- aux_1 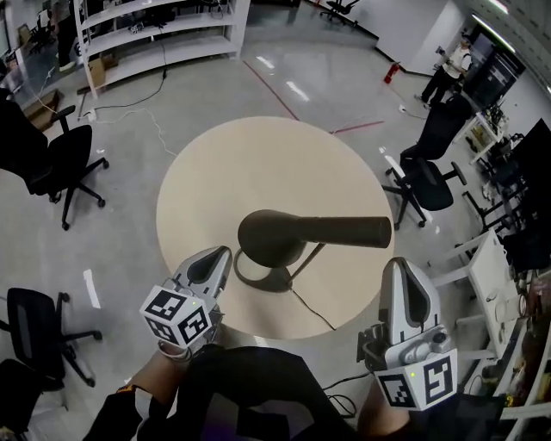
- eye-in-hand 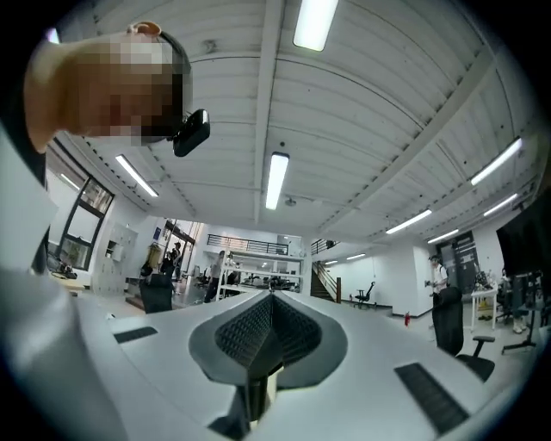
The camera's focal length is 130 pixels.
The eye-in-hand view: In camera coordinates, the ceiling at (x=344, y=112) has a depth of 1.05 meters.
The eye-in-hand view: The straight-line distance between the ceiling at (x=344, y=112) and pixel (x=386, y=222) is 3.38 meters.
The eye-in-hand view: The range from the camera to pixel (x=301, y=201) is 2.78 meters.
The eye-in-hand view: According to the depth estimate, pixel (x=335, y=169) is 1.83 meters from the camera.
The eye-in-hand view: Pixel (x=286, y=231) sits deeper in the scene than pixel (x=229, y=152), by 2.11 meters.
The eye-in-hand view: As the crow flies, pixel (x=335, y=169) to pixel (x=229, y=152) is 1.64 meters.
